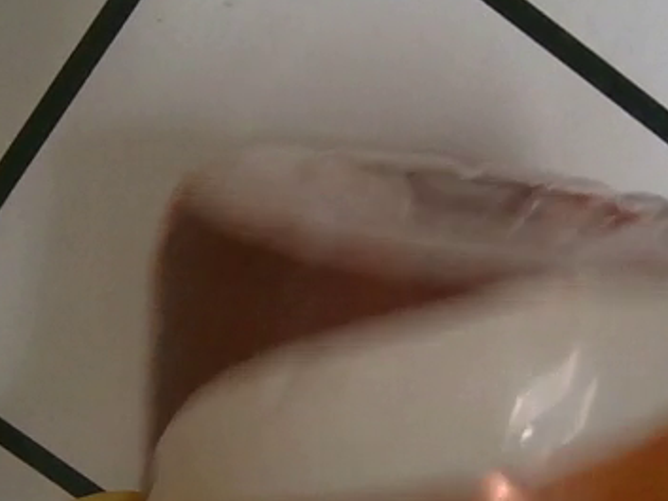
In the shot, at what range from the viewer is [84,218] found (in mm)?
118

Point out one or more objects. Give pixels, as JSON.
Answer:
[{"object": "brown clear-plastic bottle", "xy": [430, 426]}]

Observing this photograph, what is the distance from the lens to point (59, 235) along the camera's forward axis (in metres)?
0.12

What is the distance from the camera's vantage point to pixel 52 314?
12.0cm

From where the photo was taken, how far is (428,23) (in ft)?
0.36

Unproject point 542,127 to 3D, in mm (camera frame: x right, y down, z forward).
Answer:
(31, -18, 108)

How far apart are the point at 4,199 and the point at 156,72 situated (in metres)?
0.03

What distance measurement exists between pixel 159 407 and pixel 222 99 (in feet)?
0.16

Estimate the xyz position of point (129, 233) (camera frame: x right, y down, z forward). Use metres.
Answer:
(-0.031, -0.003, 0.117)

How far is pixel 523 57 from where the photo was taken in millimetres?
107

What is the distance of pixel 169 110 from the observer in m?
0.11

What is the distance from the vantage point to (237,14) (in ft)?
0.37

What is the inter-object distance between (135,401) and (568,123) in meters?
0.08

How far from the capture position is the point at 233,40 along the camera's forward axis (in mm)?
112
